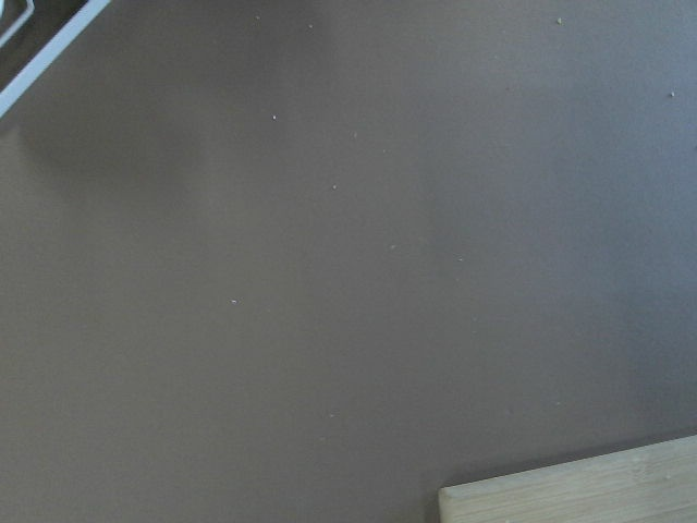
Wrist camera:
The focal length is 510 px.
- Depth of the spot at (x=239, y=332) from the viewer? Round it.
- 13 in
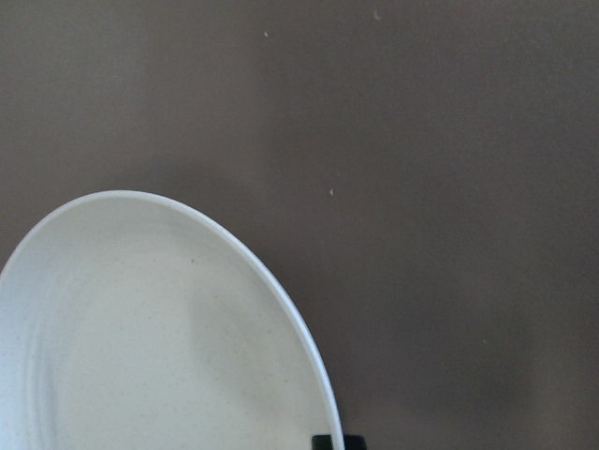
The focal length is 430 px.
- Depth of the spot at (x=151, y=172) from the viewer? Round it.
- 9 in
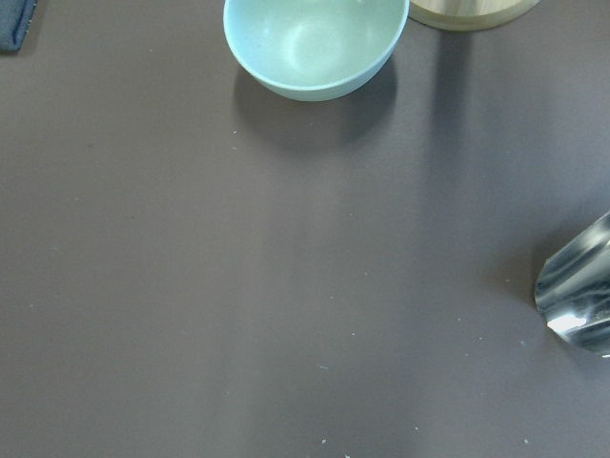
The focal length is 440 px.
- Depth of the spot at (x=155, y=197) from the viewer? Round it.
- 14 in
